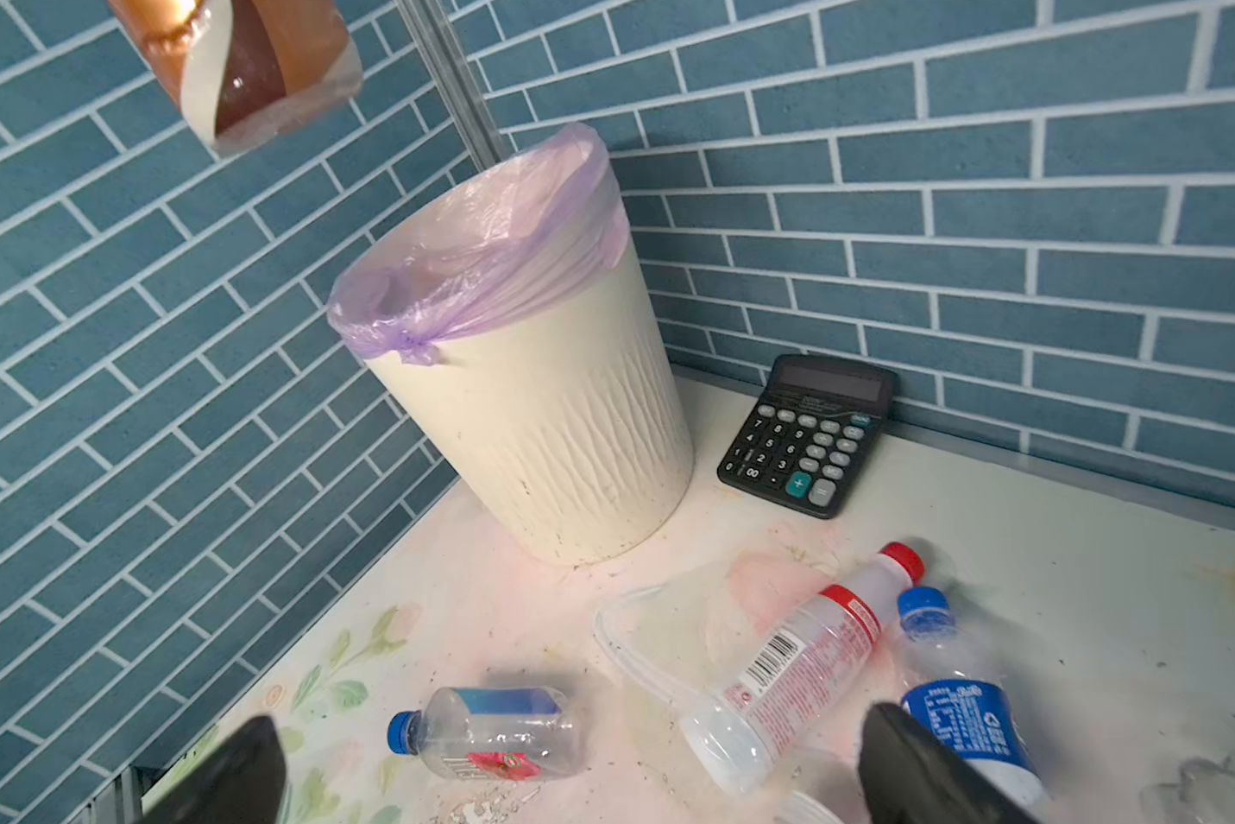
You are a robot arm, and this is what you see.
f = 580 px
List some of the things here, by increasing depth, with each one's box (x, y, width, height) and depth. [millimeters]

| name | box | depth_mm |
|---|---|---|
| clear plastic bottle | [898, 586, 146, 220] | 330 |
| clear plastic bottle | [680, 542, 244, 253] | 360 |
| purple plastic bag | [327, 124, 302, 241] | 390 |
| white trash bin | [328, 124, 364, 440] | 403 |
| clear plastic bottle | [388, 688, 195, 93] | 424 |
| black calculator | [718, 354, 180, 165] | 546 |

